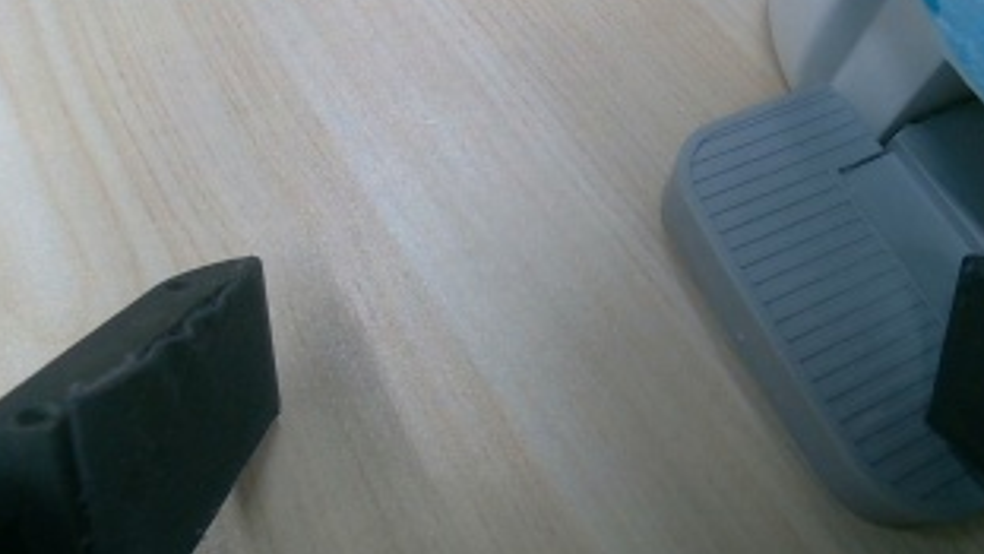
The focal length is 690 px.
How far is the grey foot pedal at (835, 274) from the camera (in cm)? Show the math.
Physical size ~ 6.4 cm
Edges: (736, 119), (983, 506)
Size in pixels = sqrt((983 - 736)**2 + (506 - 119)**2) = 459 px
Distance from the camera = focal length * physical size / size in pixels = 690 * 6.4 / 459 = 9.6 cm
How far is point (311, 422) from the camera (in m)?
0.099
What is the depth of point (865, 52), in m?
0.108
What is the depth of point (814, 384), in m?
0.096
